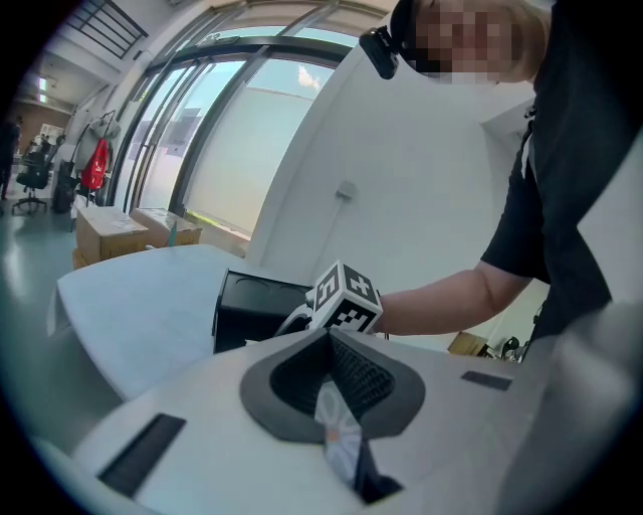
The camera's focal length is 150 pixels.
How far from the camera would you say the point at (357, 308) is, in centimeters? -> 16.1 cm
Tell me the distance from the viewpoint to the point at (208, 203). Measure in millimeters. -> 1096 mm
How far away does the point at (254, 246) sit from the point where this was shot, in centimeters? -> 78.1 cm
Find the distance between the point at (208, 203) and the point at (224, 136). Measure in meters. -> 0.617 m
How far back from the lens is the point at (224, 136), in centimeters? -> 97.8 cm
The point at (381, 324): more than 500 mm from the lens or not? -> no
